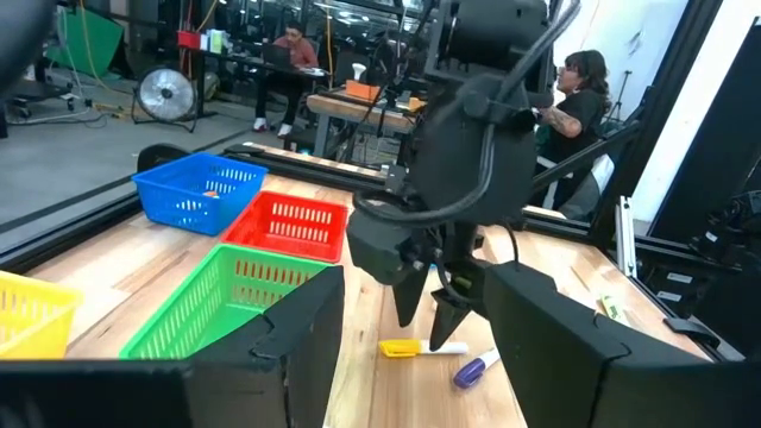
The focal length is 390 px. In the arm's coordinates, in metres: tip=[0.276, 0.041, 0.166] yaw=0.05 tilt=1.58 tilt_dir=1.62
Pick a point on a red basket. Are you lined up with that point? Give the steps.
Red basket: pixel (287, 225)
Spot straight below the gripper: below the image
Offset right in the image ≈ -0.116 m
Offset up in the image ≈ 0.377 m
Image right, in the arm's axes = (cos(yaw), sin(yaw)) = (cos(0.05), sin(0.05)) = (0.999, 0.050)
Image up, in the arm's axes = (-sin(yaw), cos(yaw)) = (-0.050, 0.999)
Move = offset right · image right + offset up · image up = -0.116 · (0.999, 0.050) + 0.377 · (-0.050, 0.999) = (-0.135, 0.371) m
Goal = tip + move = (0.276, 0.041) + (-0.135, 0.371) = (0.141, 0.412) m
Length of the move = √((-0.135)² + 0.371²) = 0.395 m
Lined up (within 0.02 m)? 0.395 ≥ 0.02, so no
